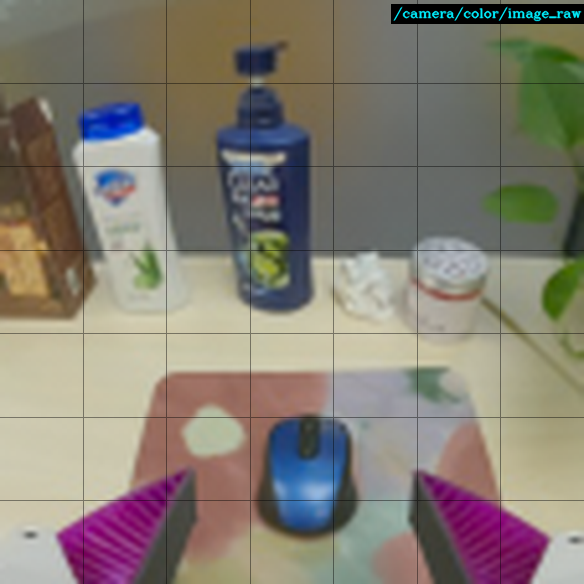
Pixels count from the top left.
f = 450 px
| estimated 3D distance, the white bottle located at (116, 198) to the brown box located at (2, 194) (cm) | 11.7 |
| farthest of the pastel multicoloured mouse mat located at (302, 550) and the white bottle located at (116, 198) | white bottle |
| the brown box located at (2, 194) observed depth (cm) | 34.9 |
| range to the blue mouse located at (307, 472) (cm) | 25.7 |
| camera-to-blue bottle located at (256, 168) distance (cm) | 34.4 |
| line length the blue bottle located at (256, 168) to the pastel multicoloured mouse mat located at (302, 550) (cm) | 27.6 |
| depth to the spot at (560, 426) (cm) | 30.6 |
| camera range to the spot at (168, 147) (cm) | 54.5 |
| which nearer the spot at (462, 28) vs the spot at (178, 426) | spot at (178, 426) |
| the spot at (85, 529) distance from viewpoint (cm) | 10.4 |
